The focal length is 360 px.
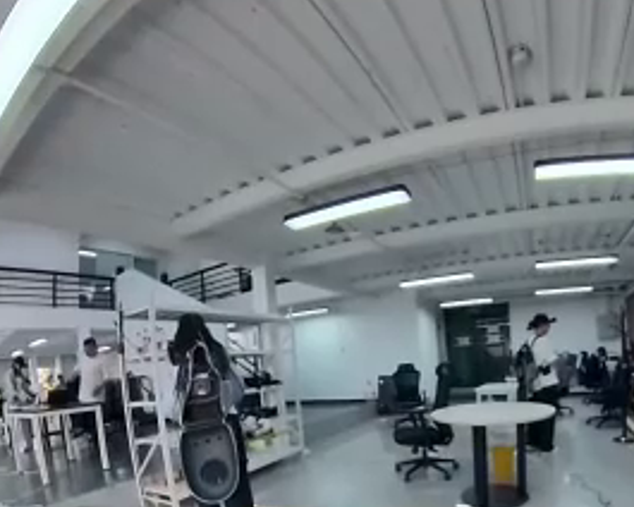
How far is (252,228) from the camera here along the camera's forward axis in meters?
4.293

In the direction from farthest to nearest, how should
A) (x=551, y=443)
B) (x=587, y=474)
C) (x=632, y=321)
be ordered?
(x=632, y=321) > (x=551, y=443) > (x=587, y=474)

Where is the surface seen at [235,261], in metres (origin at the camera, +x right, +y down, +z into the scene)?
(-0.975, 0.080, 4.545)

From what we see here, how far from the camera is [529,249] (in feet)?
14.263

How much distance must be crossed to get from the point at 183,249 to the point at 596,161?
3.848 m

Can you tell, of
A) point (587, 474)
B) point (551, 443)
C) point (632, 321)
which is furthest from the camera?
point (632, 321)

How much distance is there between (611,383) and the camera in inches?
140.99

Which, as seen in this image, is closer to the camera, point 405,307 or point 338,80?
point 338,80

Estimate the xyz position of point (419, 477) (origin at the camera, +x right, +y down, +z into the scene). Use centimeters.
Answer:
(90.5, 204.0, 280.0)

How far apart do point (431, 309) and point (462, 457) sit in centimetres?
229.9

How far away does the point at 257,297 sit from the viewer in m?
4.869

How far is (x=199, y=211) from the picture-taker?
3694 mm

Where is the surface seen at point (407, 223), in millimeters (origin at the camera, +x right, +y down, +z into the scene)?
(1051, -382, 4331)

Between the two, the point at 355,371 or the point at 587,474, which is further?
the point at 355,371

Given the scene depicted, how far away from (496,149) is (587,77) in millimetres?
950

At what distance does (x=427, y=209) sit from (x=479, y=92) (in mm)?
1830

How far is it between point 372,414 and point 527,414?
3.604m

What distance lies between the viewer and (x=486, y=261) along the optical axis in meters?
4.617

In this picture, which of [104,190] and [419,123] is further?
[104,190]

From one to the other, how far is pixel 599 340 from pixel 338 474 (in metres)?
3.859

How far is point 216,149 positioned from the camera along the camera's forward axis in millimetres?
2790

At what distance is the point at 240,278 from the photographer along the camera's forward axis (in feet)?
20.586

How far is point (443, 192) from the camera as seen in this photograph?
355.6cm
